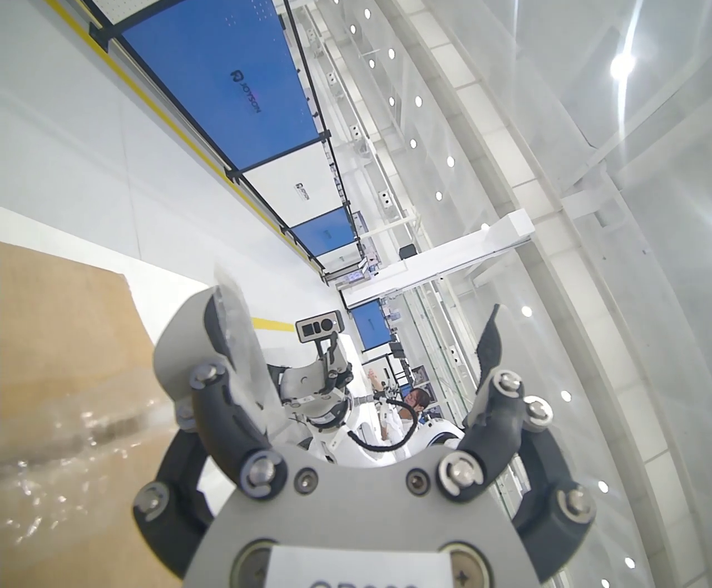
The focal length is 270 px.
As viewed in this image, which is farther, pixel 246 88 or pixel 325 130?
pixel 325 130

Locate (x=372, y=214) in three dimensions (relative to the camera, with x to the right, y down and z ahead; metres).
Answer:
(0.237, -1.983, 6.583)

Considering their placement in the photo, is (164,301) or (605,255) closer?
(164,301)

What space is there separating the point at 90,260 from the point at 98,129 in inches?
60.78

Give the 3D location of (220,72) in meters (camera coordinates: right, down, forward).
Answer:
(-1.062, -1.645, 1.864)

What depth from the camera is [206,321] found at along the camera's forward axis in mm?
85

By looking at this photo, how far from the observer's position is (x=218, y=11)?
152.0 centimetres

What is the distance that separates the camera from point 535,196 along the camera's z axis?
4.407 m

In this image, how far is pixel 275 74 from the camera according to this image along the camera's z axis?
2011mm

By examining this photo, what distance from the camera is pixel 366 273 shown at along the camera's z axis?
6404mm

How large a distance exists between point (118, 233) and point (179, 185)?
0.827 meters

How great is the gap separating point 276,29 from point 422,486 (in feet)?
8.461

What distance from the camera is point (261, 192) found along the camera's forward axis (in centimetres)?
325.0

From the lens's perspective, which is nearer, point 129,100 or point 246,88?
point 129,100

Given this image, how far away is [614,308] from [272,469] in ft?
19.113

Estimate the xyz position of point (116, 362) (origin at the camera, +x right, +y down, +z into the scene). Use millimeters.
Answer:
(-177, 49, 181)

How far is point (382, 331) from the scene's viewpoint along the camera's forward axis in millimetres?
6501

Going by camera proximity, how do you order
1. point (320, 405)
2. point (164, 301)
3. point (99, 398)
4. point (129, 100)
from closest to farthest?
point (99, 398)
point (320, 405)
point (164, 301)
point (129, 100)

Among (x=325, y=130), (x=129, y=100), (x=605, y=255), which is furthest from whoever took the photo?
(x=605, y=255)

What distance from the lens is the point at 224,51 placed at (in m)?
1.749

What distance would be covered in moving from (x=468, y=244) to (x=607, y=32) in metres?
3.507

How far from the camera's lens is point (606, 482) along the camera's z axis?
187.47 inches

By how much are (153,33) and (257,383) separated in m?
2.534
